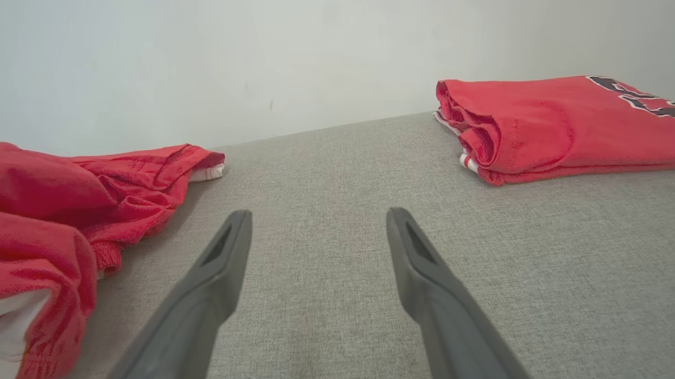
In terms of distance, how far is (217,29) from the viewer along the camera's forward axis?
52.3cm

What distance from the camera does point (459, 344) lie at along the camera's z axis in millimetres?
65

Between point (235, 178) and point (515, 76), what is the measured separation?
1.557 feet

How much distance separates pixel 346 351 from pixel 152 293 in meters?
0.138

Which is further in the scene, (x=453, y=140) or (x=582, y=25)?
(x=582, y=25)

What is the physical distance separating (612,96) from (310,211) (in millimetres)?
288

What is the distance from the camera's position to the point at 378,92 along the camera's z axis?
0.566 metres

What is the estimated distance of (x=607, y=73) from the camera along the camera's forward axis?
0.544 m

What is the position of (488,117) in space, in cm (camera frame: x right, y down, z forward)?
(11.6, -5.5, 26.2)

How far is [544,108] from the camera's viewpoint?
278 millimetres

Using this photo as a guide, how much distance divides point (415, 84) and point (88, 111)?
568mm

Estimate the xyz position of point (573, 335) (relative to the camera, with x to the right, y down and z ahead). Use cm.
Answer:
(11.4, 7.0, 15.6)

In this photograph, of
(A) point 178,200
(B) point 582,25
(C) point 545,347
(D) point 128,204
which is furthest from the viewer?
(B) point 582,25

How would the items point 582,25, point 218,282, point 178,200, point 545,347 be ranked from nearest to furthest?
point 218,282, point 545,347, point 178,200, point 582,25

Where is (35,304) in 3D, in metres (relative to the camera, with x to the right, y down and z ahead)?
(-0.141, 0.054, 0.147)

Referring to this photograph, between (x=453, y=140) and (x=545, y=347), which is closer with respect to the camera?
(x=545, y=347)

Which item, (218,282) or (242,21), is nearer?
(218,282)

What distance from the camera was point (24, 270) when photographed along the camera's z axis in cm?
14.6

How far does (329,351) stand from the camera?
0.168 metres

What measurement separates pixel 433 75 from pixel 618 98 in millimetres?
290

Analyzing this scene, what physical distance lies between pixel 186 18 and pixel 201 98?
0.121m

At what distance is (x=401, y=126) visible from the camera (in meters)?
0.394

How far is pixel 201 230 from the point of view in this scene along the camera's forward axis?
0.266 m
